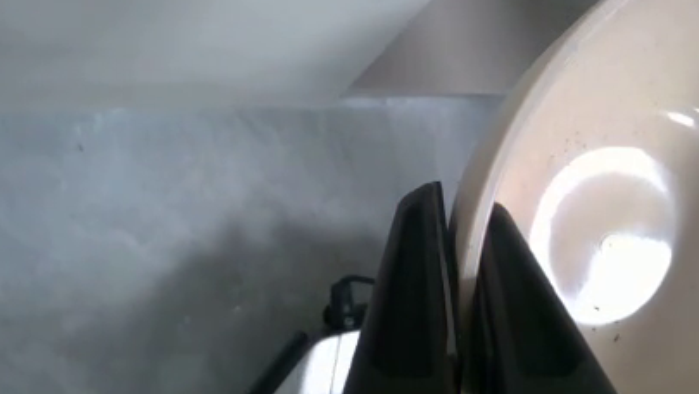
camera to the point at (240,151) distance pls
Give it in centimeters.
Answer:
Roughly 72.5 cm.
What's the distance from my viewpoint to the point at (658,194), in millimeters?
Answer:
Roughly 163 mm.
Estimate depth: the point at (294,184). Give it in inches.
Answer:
Roughly 29.7 in.
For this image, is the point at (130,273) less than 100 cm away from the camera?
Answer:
Yes.
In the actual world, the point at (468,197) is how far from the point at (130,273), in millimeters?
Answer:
Roughly 639 mm.
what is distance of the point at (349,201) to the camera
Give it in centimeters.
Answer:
Roughly 78.4 cm.
